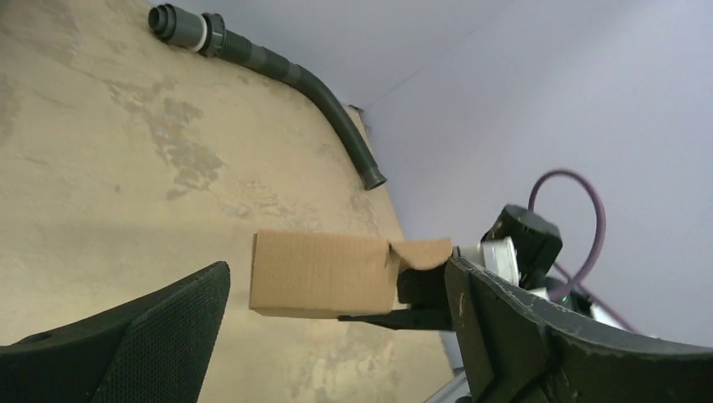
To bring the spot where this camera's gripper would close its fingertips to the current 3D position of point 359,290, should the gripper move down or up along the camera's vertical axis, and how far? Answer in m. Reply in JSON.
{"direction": "down", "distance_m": 0.033}

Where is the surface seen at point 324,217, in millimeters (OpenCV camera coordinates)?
(-70, 24, 666)

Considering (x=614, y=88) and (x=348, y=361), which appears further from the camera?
(x=614, y=88)

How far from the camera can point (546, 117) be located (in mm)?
784

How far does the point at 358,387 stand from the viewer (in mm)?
548

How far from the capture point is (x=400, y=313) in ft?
1.19

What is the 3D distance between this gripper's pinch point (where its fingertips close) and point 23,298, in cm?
31.2

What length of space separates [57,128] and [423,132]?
76.3 cm

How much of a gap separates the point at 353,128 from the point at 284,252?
643 millimetres

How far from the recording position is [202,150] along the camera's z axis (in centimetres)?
50.9

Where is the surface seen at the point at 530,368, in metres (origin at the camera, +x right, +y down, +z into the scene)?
(0.037, 0.036, 0.079)

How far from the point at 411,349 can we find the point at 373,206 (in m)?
0.32

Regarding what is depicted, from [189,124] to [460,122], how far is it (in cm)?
62.9

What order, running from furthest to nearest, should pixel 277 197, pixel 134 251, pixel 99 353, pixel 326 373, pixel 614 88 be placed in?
1. pixel 614 88
2. pixel 277 197
3. pixel 326 373
4. pixel 134 251
5. pixel 99 353

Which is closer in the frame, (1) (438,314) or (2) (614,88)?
(1) (438,314)

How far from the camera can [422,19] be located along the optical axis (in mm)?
820

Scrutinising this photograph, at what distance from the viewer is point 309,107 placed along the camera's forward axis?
2.635 ft

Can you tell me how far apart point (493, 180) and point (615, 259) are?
28.4 centimetres

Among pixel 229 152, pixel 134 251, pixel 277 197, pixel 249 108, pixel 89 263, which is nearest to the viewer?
pixel 89 263

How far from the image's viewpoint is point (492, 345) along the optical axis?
99mm

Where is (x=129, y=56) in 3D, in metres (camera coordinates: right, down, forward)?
(-0.314, -0.200, 0.481)

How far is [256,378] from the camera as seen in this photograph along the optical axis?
0.42 metres

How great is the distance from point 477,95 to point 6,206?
0.86 m

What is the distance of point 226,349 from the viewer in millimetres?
411

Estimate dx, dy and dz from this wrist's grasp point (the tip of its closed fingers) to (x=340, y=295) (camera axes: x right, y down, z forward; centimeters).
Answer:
(-0.7, 3.6, 8.9)

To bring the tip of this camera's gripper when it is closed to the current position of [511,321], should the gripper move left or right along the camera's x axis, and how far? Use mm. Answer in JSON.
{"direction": "right", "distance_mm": 45}
